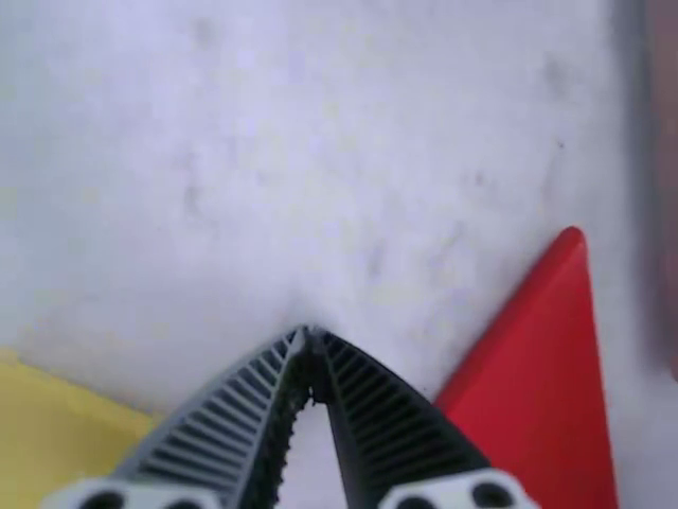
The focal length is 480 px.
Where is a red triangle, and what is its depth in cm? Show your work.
Position in the image: (541, 392)
Edges: (447, 385), (600, 367)
Span in the image = √((600 − 447)² + (385 − 367)²) = 154 px
Actual span ≈ 3.4 cm
Depth = focal length × actual span / span in the image = 480 × 3.4 / 154 = 10.6 cm
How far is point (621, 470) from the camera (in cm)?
11.9
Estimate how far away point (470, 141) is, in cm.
10.3
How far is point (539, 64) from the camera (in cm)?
10.0
